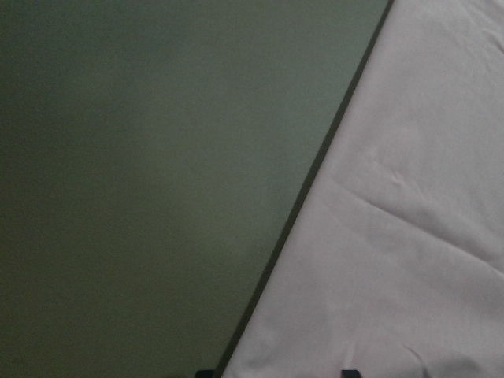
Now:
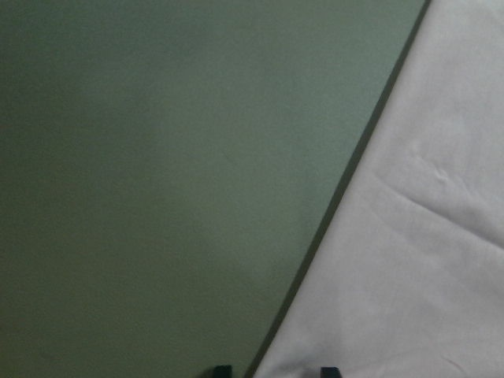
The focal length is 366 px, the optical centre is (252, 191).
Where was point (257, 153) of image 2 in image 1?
[223, 162]
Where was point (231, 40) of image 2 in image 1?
[197, 57]
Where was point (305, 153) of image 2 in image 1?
[268, 162]
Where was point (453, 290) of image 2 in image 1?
[409, 285]
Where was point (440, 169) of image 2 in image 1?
[396, 173]
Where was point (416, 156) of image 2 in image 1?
[374, 161]
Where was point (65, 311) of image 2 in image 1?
[43, 316]
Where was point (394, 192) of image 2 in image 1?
[353, 196]
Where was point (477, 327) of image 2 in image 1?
[432, 319]
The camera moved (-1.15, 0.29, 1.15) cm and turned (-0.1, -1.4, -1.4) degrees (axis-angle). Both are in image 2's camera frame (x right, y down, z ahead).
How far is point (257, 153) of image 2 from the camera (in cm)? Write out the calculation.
Match in image 1: (223, 162)
Lens distortion: small
With the camera's turn undone = (223, 162) rotated by (0.1, 1.4, 1.4) degrees = (233, 161)
Shift in x = 233 - 257 = -24 px
Pixels from centre = 233 - 252 = -19 px
Depth = (focal length * move right - pixels from centre * move ahead) / shift = (366 * (-1.15) - (-19) * 1.15) / (-24) = (-420.9 - (-21.85)) / (-24) = -399.05 / (-24) = 16.6 cm
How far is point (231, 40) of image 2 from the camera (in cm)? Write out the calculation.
Match in image 1: (197, 57)
Lens distortion: small
With the camera's turn undone = (197, 57) rotated by (0.1, 1.4, 1.4) degrees = (209, 56)
Shift in x = 209 - 231 = -22 px
Pixels from centre = 209 - 252 = -43 px
Depth = (focal length * move right - pixels from centre * move ahead) / shift = (366 * (-1.15) - (-43) * 1.15) / (-22) = (-420.9 - (-49.45)) / (-22) = -371.45 / (-22) = 16.9 cm
